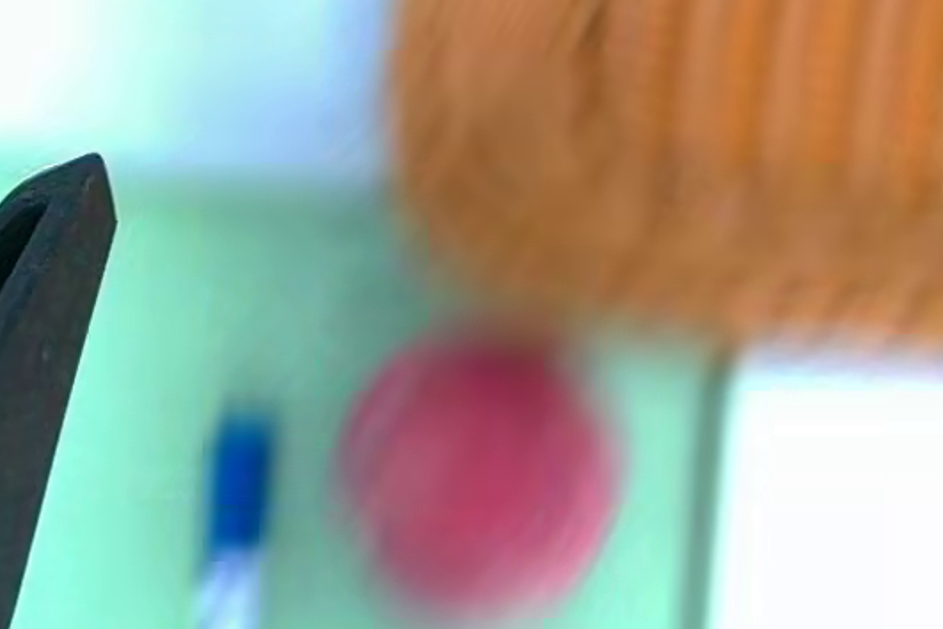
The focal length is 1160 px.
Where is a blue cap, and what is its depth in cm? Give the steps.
Pixel: (244, 432)
Edges: (236, 547), (244, 414)
Span in pixels = √((244 - 236)² + (547 - 414)²) = 133 px
Actual span ≈ 3.6 cm
Distance from the camera = focal length · actual span / span in pixels = 1160 · 3.6 / 133 = 31.4 cm
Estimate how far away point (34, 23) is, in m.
0.356
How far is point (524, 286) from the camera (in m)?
0.238
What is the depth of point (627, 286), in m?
0.236
